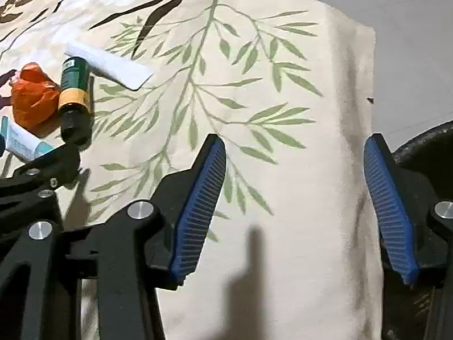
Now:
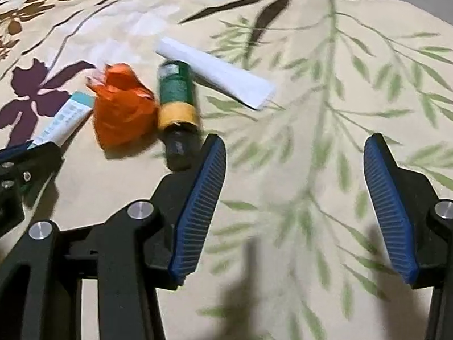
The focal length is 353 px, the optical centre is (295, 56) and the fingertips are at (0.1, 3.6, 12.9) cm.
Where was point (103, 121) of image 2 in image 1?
[18, 108]
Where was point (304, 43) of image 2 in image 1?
[183, 33]
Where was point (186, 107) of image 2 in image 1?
[77, 92]
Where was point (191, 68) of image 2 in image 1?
[88, 62]
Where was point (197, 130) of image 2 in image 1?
[87, 110]
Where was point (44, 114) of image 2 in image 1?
out of view
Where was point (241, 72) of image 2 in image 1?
[128, 62]
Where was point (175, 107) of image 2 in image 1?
[69, 92]
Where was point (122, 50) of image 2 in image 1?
[43, 57]
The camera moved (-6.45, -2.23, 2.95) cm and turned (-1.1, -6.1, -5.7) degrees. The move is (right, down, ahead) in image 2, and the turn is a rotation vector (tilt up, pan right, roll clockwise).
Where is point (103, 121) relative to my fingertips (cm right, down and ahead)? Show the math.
In image 1: (18, 108)
Lens distortion: large, but it mostly cancels out here
Without the rotation = (18, 108) rotated by (1.1, 6.1, 5.7) degrees = (72, 74)
Parallax in y = 74 - 121 = -47 px
Pixels from centre = 74 - 56 = 18 px
Depth = (focal length * move down - pixels from centre * move ahead) / parallax = (353 * (-2.23) - 18 * 2.95) / (-47) = (-787.19 - 53.1) / (-47) = -840.29 / (-47) = 17.9 cm
Right of the camera: about -11.1 cm
Down from the camera: about 3.7 cm
Offset = (right, down, depth) - fingertips = (-11.1, 3.7, 17.9) - (0.1, 3.6, 12.9) = (-11.2, 0.1, 5.0) cm
Between the fingers? no
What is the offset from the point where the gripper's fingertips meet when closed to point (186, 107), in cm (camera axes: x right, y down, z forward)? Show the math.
In image 1: (77, 92)
Lens distortion: too large to triangulate
Depth by eye: about 18.8 cm
Right of the camera: about -6.1 cm
Down from the camera: about 2.8 cm
Offset = (right, down, depth) - fingertips = (-6.1, 2.8, 18.8) - (0.1, 3.6, 12.9) = (-6.2, -0.8, 5.9) cm
Between the fingers? no
